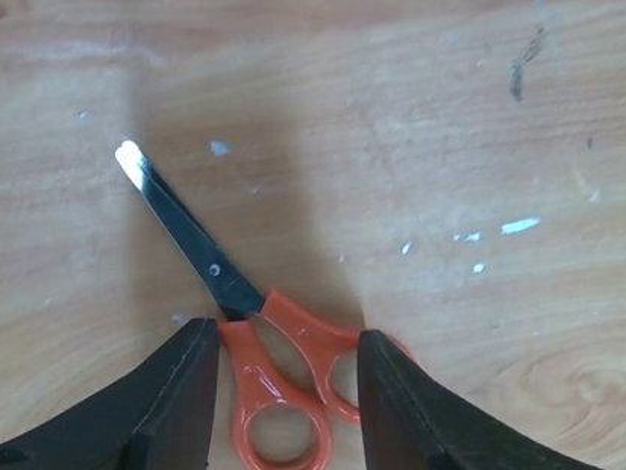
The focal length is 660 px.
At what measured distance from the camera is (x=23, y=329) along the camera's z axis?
0.145 meters

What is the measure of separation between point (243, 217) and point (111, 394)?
2.20 inches

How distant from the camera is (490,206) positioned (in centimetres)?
15.0

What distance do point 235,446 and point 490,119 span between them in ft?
0.318

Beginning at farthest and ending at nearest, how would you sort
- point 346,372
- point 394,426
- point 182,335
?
1. point 346,372
2. point 182,335
3. point 394,426

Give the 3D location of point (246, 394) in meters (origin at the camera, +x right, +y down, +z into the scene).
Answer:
(-0.016, 0.038, 0.154)

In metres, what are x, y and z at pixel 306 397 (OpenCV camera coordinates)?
(-0.002, 0.039, 0.156)

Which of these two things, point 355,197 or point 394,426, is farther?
point 355,197

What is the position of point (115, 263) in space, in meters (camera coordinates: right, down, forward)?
(-0.044, 0.006, 0.143)

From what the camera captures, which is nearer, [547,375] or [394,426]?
[394,426]

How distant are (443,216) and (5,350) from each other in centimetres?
10.4

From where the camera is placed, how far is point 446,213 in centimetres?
14.9

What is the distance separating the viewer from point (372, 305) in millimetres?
153

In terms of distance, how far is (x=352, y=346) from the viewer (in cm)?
15.3

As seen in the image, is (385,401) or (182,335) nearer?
(385,401)

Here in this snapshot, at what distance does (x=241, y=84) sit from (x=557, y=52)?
0.067m

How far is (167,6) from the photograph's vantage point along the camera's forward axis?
0.130 m

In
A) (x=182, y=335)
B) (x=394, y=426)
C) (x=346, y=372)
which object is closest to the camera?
(x=394, y=426)

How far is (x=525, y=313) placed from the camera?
0.159 meters

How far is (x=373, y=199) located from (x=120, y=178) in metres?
0.055

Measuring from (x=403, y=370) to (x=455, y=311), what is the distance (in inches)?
1.88

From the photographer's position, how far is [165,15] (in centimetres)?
13.0

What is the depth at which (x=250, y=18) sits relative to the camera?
132 millimetres
